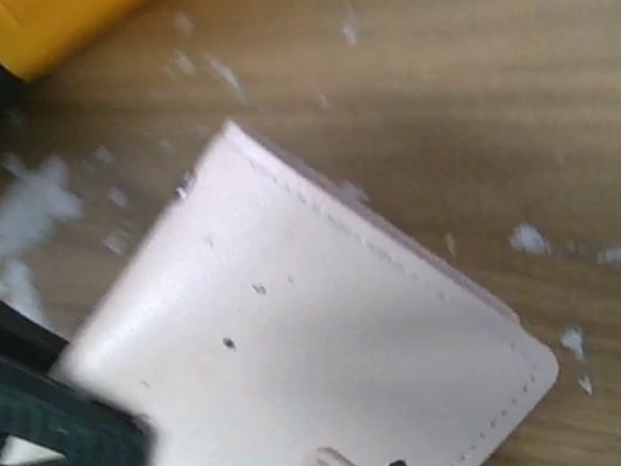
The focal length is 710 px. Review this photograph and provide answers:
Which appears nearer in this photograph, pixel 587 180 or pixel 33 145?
pixel 587 180

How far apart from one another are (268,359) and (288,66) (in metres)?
0.11

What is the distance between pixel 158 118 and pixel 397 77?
8.4 cm

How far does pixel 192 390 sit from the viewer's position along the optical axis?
5.40 inches

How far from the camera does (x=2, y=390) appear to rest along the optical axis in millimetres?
125

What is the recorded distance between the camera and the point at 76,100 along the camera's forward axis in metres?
0.26

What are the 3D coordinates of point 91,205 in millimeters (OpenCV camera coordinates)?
(-76, -9, 242)

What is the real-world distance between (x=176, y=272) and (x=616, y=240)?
98mm

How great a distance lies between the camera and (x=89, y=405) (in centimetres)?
13.6

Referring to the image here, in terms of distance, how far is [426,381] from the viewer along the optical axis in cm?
13.2

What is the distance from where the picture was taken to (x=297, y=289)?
0.433 ft

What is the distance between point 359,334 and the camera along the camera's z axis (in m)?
0.13

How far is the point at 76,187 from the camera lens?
24.7cm

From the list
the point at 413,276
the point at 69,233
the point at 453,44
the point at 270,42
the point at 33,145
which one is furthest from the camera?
the point at 33,145

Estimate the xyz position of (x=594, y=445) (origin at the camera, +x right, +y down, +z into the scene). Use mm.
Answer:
(61, 46, 154)

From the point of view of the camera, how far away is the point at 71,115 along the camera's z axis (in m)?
0.26

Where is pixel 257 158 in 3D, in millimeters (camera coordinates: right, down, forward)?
(-10, -13, 130)

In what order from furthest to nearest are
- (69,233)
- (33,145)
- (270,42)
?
(33,145)
(69,233)
(270,42)

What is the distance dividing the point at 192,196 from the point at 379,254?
0.04 meters

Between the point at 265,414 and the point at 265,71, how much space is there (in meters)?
0.12

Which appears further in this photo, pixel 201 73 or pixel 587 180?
pixel 201 73

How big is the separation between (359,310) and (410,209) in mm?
61

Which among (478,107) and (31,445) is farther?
(478,107)
